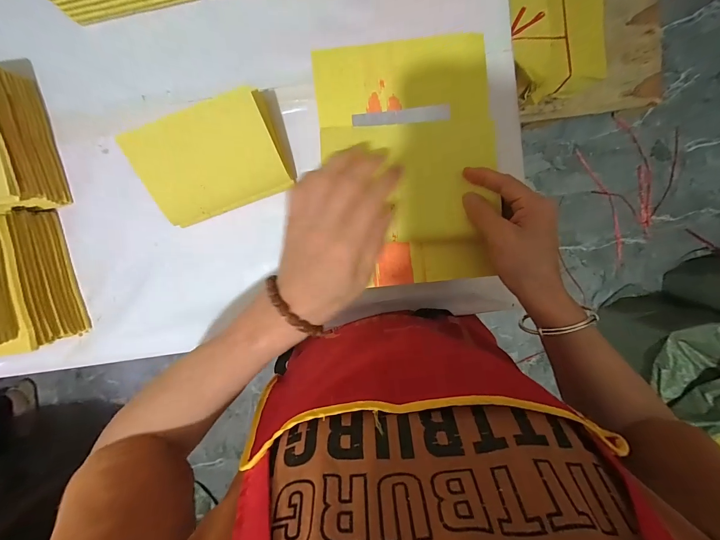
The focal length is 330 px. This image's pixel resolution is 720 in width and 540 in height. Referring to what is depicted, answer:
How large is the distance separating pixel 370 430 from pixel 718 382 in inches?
49.51

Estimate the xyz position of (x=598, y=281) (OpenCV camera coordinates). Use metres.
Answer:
(0.964, 0.045, 1.350)

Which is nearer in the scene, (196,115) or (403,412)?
(403,412)

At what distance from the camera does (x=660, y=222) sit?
131.3 cm

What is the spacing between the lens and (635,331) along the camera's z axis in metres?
1.303

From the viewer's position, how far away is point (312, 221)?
0.764 ft

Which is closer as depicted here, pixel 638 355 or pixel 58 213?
pixel 58 213

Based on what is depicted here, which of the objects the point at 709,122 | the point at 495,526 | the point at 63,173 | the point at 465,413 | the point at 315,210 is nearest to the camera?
the point at 495,526

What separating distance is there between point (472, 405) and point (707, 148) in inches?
67.34

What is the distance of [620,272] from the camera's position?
52.74 inches

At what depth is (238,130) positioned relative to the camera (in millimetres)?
361

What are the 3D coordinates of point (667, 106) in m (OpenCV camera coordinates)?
(1.145, -0.612, 1.246)

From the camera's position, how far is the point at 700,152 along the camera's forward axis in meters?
1.257

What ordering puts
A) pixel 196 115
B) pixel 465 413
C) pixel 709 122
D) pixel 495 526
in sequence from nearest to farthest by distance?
1. pixel 495 526
2. pixel 465 413
3. pixel 196 115
4. pixel 709 122

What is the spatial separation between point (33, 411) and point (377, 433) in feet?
6.396

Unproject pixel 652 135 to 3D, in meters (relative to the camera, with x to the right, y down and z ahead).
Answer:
(1.106, -0.511, 1.264)

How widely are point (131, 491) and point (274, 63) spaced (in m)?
0.481

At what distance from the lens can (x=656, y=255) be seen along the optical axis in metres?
1.315

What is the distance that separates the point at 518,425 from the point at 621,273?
1499 millimetres

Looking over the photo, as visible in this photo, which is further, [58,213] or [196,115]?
[58,213]

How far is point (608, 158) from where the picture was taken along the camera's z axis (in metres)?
1.290

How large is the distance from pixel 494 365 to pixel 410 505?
0.150 meters

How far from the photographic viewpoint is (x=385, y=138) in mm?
306
